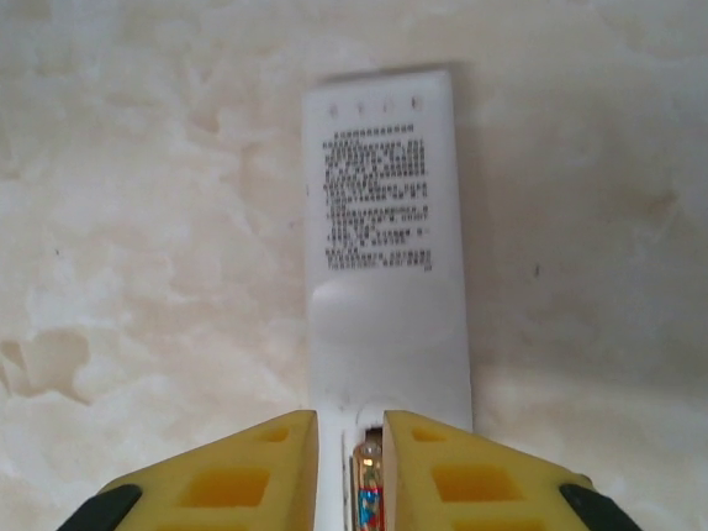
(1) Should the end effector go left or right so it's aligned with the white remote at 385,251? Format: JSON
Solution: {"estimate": "right"}
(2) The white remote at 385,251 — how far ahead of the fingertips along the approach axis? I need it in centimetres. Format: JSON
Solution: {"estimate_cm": 6.0}
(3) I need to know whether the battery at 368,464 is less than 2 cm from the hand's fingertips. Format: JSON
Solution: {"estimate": false}
